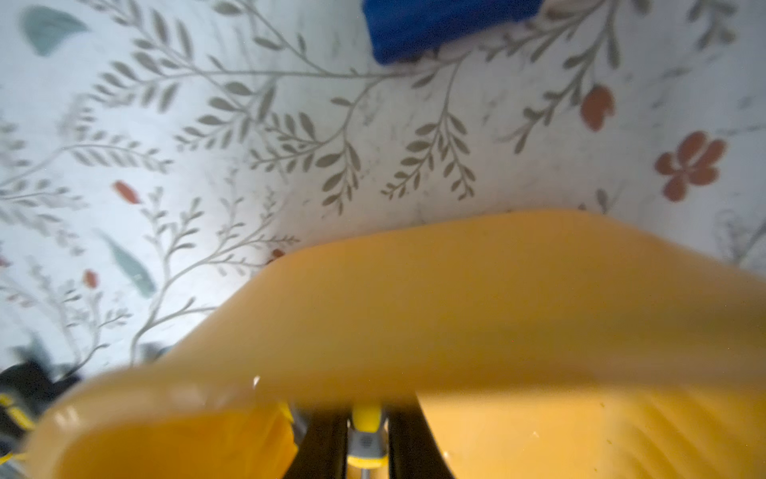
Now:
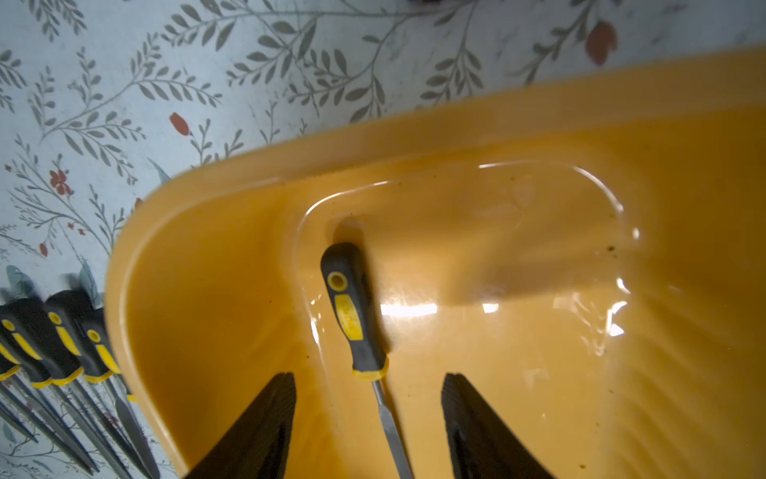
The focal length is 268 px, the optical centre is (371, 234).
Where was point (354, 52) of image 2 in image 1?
[322, 115]
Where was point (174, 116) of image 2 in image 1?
[118, 184]
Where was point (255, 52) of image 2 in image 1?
[206, 115]
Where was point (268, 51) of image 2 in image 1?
[222, 114]
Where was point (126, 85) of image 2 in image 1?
[56, 150]
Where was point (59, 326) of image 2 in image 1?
[11, 407]
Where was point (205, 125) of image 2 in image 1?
[156, 193]
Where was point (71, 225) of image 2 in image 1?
[12, 298]
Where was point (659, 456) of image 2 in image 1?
out of view
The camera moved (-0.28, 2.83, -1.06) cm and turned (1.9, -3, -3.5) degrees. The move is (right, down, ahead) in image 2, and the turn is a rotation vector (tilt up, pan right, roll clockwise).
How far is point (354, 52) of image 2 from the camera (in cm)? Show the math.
Same point in image 1: (322, 115)
Lens distortion: small, but non-square pixels can throw off triangulation
Depth ~ 9.5 cm
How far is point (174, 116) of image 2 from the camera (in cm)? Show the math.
Same point in image 1: (118, 184)
Lens distortion: small, but non-square pixels can throw off triangulation
Depth ~ 11.7 cm
